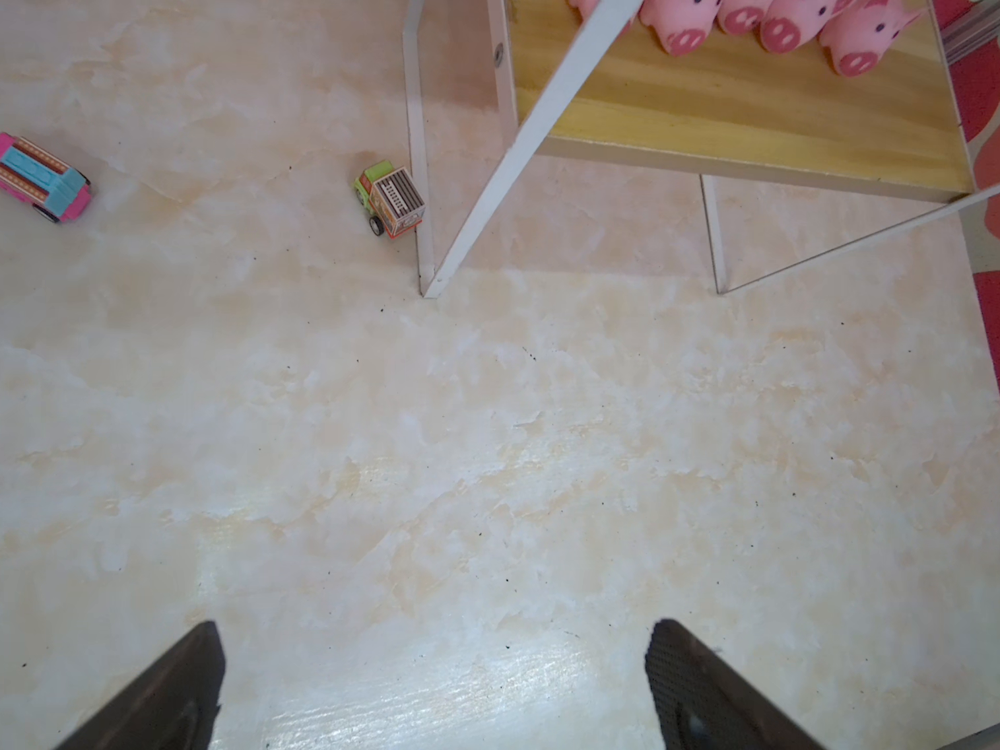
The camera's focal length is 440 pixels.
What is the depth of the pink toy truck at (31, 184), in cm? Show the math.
True span ~ 2.8 cm
Endpoints: (21, 201), (51, 155)
Apparent span = sqrt((51 - 21)**2 + (201 - 155)**2) = 55 px
Depth = focal length * true span / apparent span = 440 * 2.8 / 55 = 22.4 cm
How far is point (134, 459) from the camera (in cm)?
25.9
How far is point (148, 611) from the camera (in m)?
0.251
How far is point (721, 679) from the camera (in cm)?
7.3
